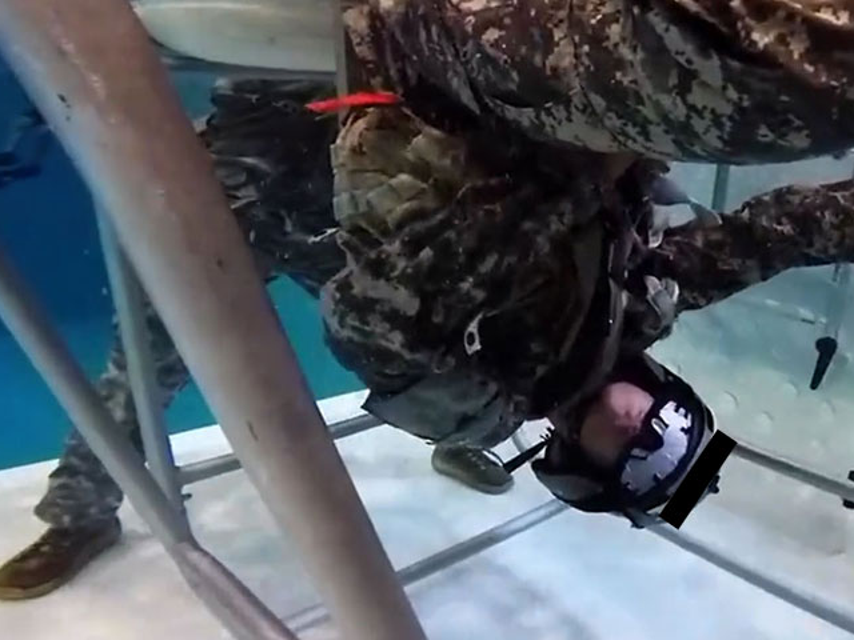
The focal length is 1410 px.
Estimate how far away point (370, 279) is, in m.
1.54
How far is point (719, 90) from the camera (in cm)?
122.6
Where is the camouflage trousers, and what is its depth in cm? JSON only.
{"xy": [83, 467], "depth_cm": 296.7}
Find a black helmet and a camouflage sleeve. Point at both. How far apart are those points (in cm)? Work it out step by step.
Black helmet: pixel (646, 458), depth: about 191.1 cm
Camouflage sleeve: pixel (846, 230), depth: about 208.6 cm
Offset in the image plane: about 44.2 cm
Depth offset = 208.6 - 191.1 = 17.5 cm
Distance = sqrt(offset in the image plane^2 + depth offset^2) = sqrt(44.2^2 + 17.5^2) = 47.5 cm
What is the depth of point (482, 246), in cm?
157.2
